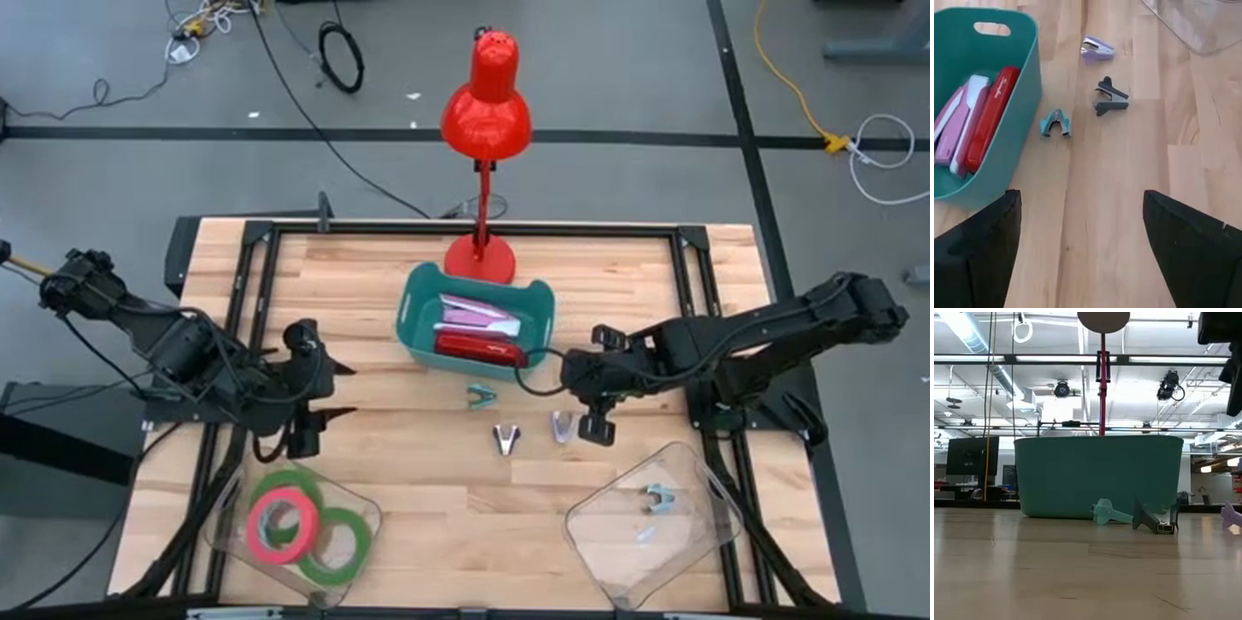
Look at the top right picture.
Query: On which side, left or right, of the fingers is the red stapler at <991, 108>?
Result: To reach the red stapler at <991, 108>, the hand has to go left.
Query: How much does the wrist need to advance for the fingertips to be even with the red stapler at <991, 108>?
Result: The along-axis distance from the fingertips to the red stapler at <991, 108> works out to 0.294 meters.
